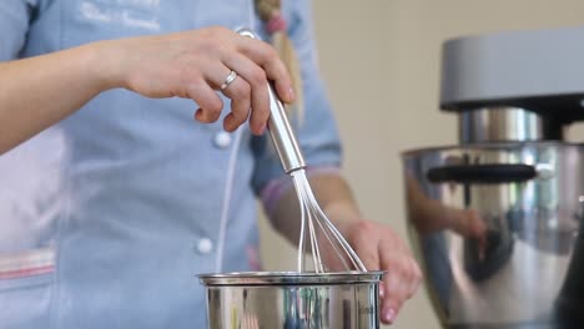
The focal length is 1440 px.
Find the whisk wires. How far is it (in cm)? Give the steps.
Location: (325, 228)
Edge pixels: (291, 172), (346, 269)
Apparent span = √((346 − 291)² + (269 − 172)²) = 112 px
Real span ≈ 10.1 cm
Depth = focal length × real span / apparent span = 1440 × 10.1 / 112 = 129.9 cm
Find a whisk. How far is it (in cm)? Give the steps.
Location: (305, 191)
Edge pixels: (240, 29), (345, 268)
Apparent span = √((345 − 240)² + (268 − 29)²) = 261 px
Real span ≈ 22.4 cm
Depth = focal length × real span / apparent span = 1440 × 22.4 / 261 = 123.6 cm
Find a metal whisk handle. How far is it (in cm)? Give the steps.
Location: (281, 127)
Edge pixels: (247, 29), (296, 170)
Apparent span = √((296 − 247)² + (170 − 29)²) = 149 px
Real span ≈ 12.7 cm
Depth = focal length × real span / apparent span = 1440 × 12.7 / 149 = 122.7 cm
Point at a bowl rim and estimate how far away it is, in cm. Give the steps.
Location: (292, 278)
Edge pixels: (200, 278), (382, 278)
Apparent span = 382 − 200 = 182 px
Real span ≈ 13.7 cm
Depth = focal length × real span / apparent span = 1440 × 13.7 / 182 = 108.4 cm
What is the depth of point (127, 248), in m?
1.467
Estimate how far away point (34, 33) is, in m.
1.426
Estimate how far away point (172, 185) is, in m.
1.499
